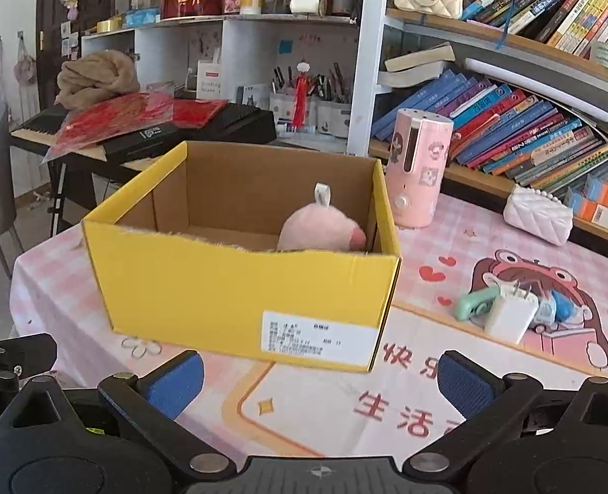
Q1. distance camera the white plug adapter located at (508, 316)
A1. Around 32.5 cm

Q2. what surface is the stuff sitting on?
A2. It's on a table with a pink and white checked cover that has cartoon art and Chinese characters printed on it.

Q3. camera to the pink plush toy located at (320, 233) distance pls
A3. Around 30.4 cm

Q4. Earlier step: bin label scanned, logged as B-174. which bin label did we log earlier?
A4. The logged bin label was B-174.

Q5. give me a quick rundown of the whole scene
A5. An open yellow cardboard box with a pink plush inside sits on a covered table, with a pink cylindrical item, a white quilted purse and a white plug adapter to its right. Behind it are shelves packed with books and a keyboard with red items on top. The gripper's black jaws with blue pads show along the bottom edge.

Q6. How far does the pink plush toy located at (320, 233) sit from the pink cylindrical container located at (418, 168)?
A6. Around 24.6 cm

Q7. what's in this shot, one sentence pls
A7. A gripper faces a table with an open yellow box holding a pink plush toy, with a pink cylinder, a white plug adapter and bookshelves around it.

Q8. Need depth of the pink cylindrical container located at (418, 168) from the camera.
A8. Around 48.2 cm

